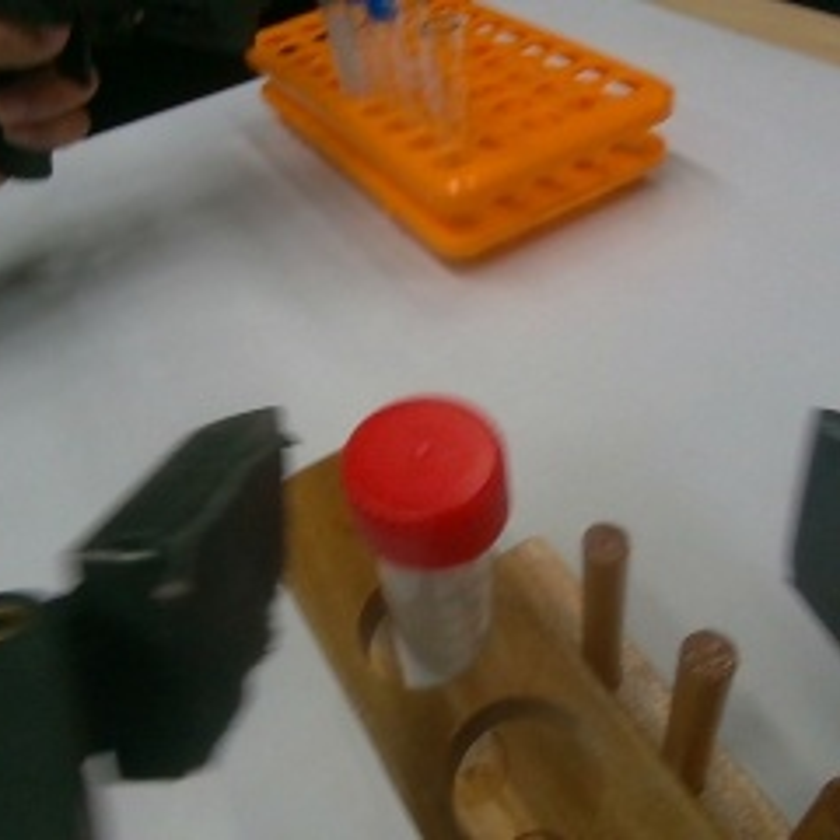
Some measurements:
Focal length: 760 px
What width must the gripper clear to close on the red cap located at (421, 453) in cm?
~1.9 centimeters
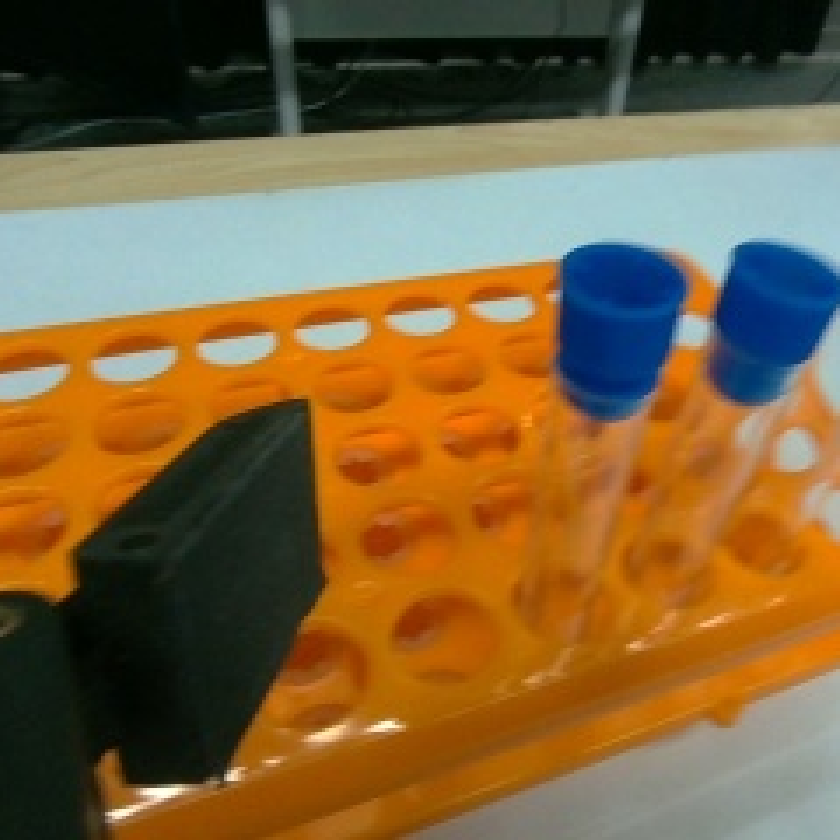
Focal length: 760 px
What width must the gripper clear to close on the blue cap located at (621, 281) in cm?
~1.3 centimeters
